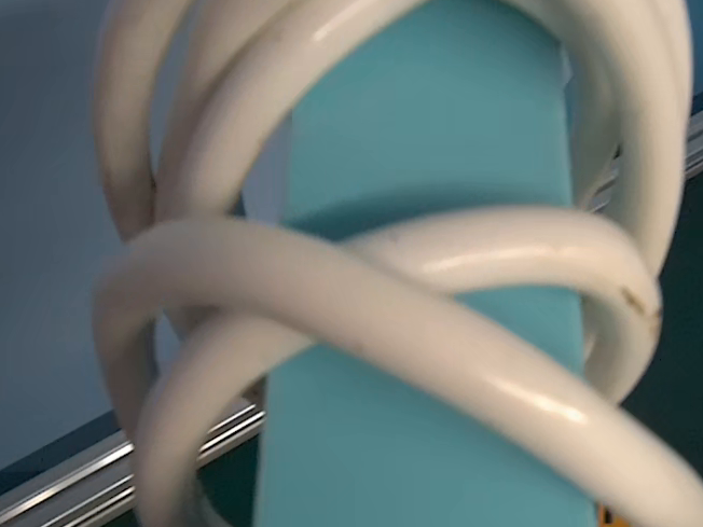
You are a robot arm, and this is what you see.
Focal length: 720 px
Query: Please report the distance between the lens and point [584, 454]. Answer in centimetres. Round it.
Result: I'd estimate 6 centimetres.
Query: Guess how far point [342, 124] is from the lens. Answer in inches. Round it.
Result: It's about 3 inches away.
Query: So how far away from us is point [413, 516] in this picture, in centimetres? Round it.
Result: I'd estimate 6 centimetres.
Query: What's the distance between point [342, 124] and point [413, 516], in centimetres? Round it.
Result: About 4 centimetres, straight-line.
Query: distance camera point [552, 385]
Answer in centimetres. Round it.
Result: It's roughly 6 centimetres from the lens.
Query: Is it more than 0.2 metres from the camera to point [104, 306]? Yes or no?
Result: No.
